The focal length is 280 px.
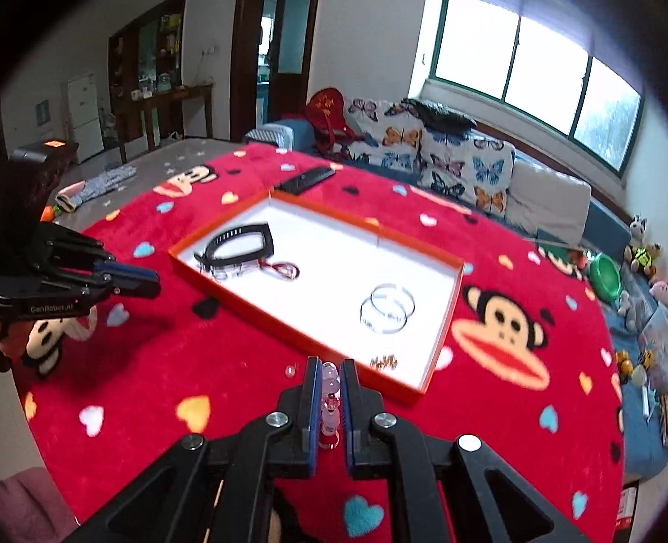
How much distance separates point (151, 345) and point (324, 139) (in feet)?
5.110

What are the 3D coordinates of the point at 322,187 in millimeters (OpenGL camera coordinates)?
(-20, 151, -477)

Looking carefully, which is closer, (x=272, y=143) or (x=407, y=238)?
(x=407, y=238)

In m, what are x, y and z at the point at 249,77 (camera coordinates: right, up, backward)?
(-0.798, 1.907, -2.087)

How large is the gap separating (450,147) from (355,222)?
1.419 meters

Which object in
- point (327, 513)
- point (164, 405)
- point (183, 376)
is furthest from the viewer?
point (183, 376)

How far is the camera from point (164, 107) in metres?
2.314

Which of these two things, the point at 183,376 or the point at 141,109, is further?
the point at 141,109

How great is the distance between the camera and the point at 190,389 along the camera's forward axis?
187 millimetres

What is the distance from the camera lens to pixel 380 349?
0.239 meters

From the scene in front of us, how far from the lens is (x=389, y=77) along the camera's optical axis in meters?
1.514

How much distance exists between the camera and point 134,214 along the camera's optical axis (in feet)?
1.200

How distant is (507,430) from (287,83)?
2.906 meters

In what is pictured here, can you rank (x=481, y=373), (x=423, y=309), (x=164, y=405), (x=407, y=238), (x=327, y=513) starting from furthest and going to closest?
1. (x=407, y=238)
2. (x=423, y=309)
3. (x=481, y=373)
4. (x=164, y=405)
5. (x=327, y=513)

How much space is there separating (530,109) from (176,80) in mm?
3462

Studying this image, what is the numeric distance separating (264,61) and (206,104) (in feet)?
3.677

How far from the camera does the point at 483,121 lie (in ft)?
5.398

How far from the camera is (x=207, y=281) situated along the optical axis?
0.811 feet

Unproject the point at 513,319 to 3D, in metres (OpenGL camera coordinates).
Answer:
(0.228, -0.056, -0.290)

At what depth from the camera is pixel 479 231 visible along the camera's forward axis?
0.447 metres

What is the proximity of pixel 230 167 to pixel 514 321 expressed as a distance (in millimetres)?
573

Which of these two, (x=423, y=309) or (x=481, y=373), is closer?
(x=481, y=373)

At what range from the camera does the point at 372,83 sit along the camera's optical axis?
1.587 metres
